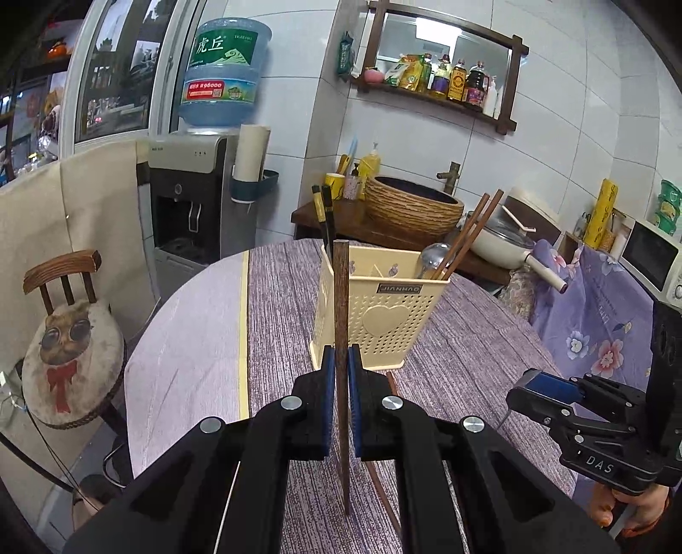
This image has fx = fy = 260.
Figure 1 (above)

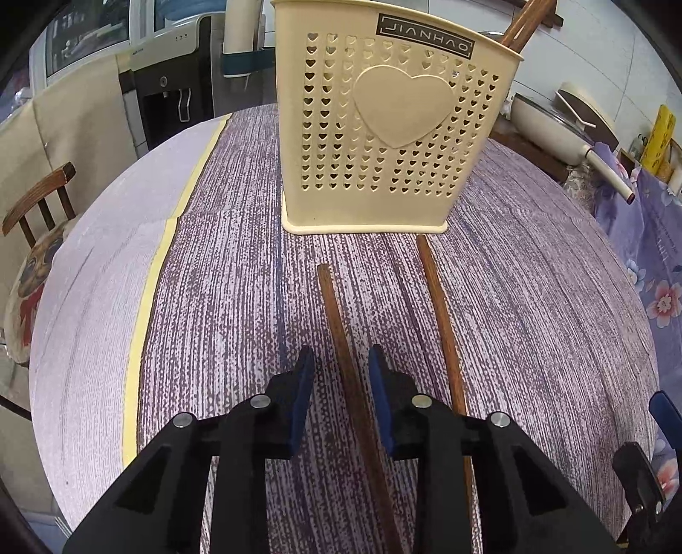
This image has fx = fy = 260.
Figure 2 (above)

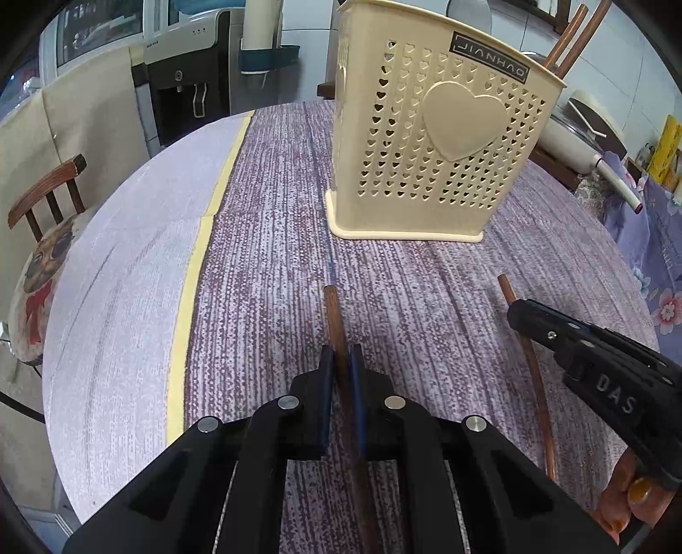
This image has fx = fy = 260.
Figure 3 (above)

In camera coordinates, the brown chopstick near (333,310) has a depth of 14 cm.
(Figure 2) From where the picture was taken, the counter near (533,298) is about 17 cm away.
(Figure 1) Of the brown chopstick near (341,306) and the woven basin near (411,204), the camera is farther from the woven basin.
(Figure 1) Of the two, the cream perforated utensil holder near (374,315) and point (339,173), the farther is point (339,173).
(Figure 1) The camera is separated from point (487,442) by 5 cm.
